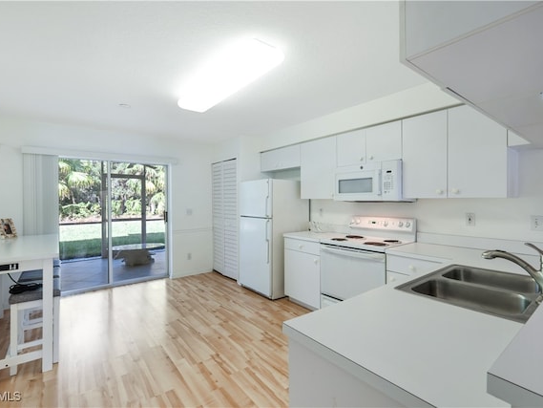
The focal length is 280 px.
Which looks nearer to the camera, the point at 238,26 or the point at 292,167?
the point at 238,26

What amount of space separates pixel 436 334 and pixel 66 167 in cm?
457

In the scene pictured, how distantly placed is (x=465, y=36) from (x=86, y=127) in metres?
4.41

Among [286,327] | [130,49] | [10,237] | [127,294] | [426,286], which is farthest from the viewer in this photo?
[127,294]

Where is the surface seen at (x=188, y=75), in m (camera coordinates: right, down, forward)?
(-0.69, -1.05, 2.24)

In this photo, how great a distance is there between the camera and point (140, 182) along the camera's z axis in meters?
4.41

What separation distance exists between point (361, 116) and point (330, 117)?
0.42m

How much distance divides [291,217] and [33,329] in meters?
3.12

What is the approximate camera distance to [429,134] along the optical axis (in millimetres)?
2520

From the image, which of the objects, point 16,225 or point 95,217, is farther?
point 95,217

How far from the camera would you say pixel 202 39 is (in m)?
1.73

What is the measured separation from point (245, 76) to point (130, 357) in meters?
2.46

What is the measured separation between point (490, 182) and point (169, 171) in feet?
13.9

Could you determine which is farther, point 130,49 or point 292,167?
point 292,167

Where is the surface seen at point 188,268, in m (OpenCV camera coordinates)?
(-1.46, 1.12, 4.76)

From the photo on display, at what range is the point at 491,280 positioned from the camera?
65.7 inches

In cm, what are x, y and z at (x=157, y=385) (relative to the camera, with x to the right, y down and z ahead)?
(-81, 129, 192)

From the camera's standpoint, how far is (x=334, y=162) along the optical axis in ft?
10.8

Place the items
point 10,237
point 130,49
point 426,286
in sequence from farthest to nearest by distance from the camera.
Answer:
point 10,237, point 130,49, point 426,286

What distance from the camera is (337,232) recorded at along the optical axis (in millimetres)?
3609

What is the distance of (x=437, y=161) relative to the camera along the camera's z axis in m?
2.48

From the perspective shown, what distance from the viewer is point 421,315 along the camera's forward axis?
3.44ft

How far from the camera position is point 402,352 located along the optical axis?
81 cm
